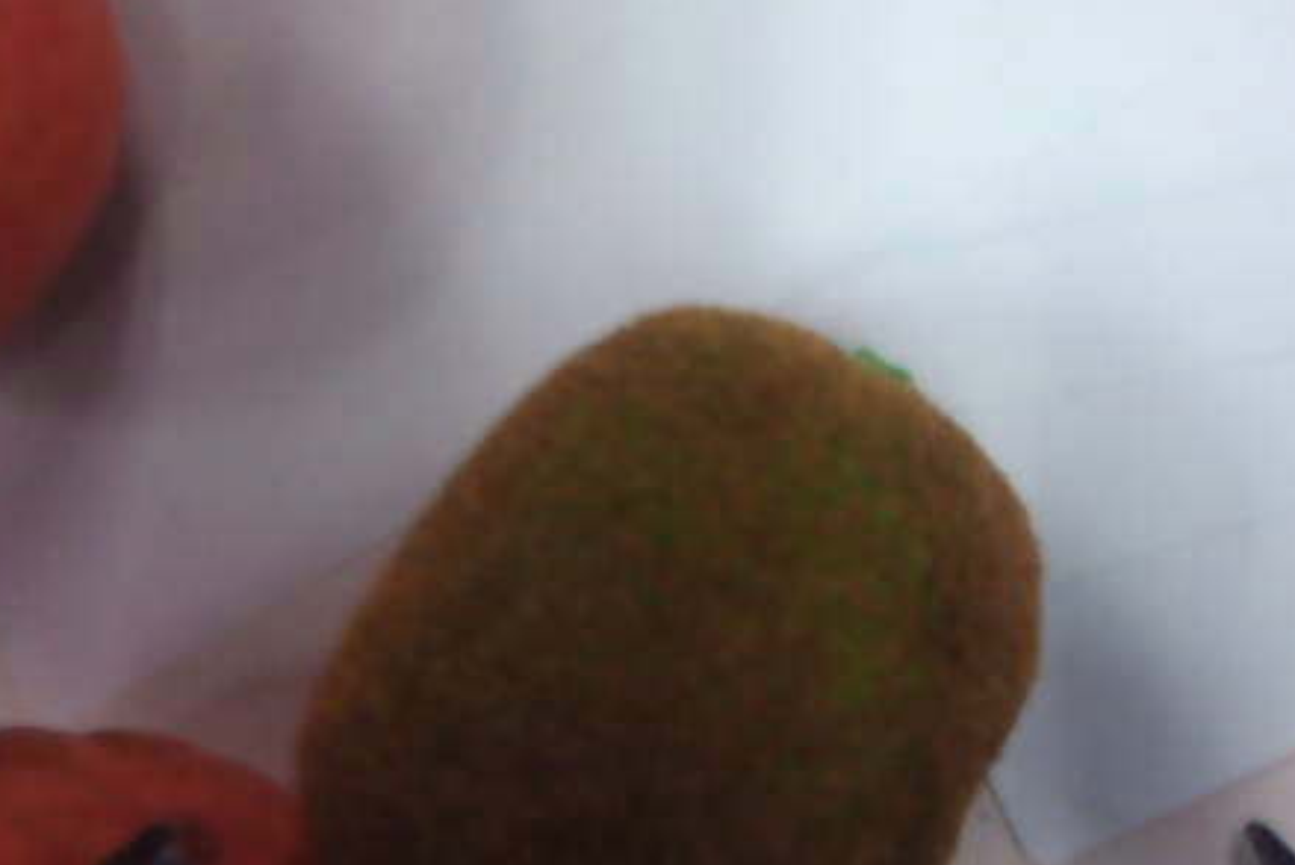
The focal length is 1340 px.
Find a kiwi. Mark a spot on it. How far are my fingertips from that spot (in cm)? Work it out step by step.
Where the fingertips would meet: pixel (706, 840), depth ≈ 9.6 cm
Kiwi: pixel (668, 704), depth ≈ 10.3 cm
Ahead = object depth − fingertip depth = 10.3 − 9.6 = 0.7 cm
Right of the fingertips ≈ -0.4 cm
Down from the fingertips ≈ -0.8 cm
Total distance = √(ahead² + right² + down²) = √(0.7² + (-0.4)² + (-0.8)²) = 1.1 cm
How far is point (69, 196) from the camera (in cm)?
13.3
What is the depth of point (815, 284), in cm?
15.5
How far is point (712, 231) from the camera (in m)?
0.157
